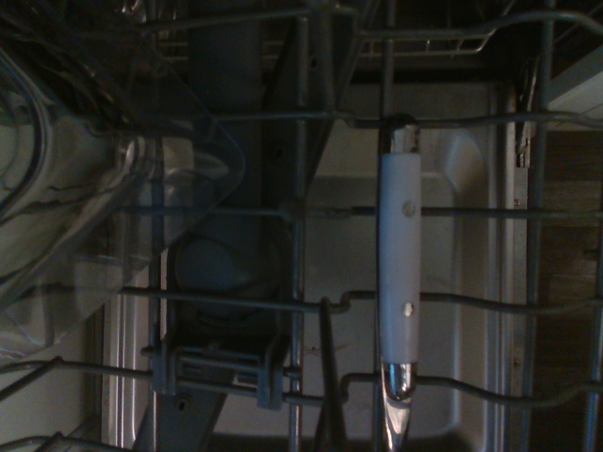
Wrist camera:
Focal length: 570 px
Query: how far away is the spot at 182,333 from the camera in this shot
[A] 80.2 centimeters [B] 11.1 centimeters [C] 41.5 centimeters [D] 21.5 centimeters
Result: D
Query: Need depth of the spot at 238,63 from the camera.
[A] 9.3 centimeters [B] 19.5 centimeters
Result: B
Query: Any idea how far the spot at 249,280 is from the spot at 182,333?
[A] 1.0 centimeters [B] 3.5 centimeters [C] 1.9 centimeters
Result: B
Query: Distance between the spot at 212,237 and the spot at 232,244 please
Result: 0.7 centimeters
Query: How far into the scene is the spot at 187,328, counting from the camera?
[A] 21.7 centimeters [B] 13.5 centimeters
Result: A
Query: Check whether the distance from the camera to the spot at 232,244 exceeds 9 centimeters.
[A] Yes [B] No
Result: A
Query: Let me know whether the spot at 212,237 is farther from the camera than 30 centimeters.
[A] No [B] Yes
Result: A
